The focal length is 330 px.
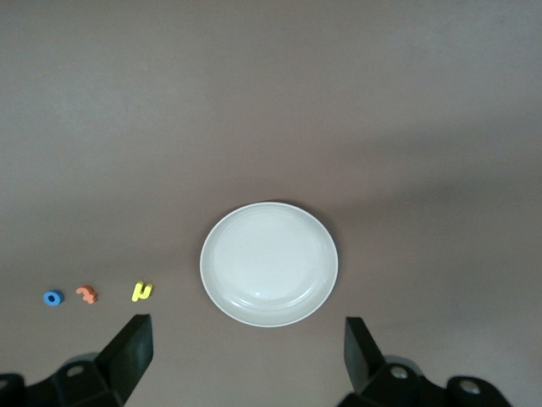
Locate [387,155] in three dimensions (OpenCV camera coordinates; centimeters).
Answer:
(15.8, -6.8, 45.2)

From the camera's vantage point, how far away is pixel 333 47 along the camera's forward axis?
41.4 cm

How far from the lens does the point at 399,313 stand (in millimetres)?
521

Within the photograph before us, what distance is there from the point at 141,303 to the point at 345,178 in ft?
1.21

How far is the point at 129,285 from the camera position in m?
0.51

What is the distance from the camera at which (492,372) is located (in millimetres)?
554

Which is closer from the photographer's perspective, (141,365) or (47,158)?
(141,365)

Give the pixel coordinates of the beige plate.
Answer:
(268, 264)

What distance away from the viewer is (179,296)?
20.20 inches

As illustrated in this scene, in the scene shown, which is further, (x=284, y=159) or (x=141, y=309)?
(x=141, y=309)

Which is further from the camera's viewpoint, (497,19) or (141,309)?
(141,309)

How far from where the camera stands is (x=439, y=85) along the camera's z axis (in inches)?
16.79

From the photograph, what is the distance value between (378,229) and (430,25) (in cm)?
27.5

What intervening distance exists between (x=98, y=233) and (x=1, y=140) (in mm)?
178

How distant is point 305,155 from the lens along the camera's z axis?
45.2cm

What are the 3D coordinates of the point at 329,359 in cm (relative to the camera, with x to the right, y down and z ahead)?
(9.5, 26.0, 54.7)

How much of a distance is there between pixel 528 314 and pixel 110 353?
0.63 meters

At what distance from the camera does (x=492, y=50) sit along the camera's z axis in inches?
16.33
